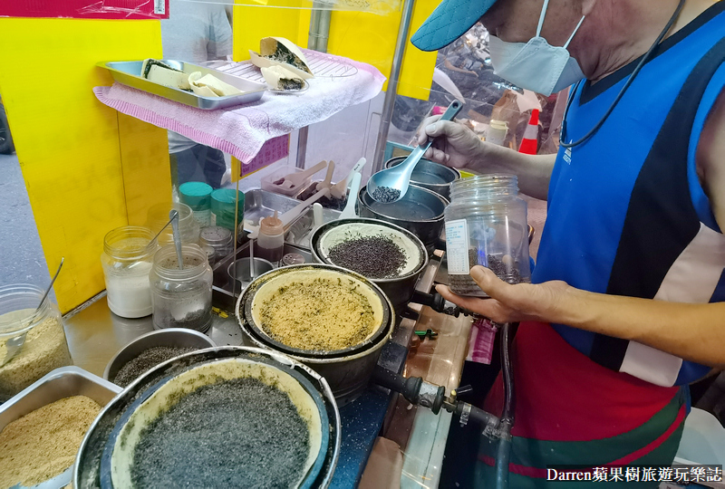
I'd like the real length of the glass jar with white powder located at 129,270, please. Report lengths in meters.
It's about 0.152 m long.
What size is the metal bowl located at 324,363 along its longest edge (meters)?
Looks like 0.187 m.
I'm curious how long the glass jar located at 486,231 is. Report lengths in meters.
About 0.186 m.
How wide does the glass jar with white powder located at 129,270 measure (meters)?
0.078 m
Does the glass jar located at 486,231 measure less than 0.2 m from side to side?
Yes.
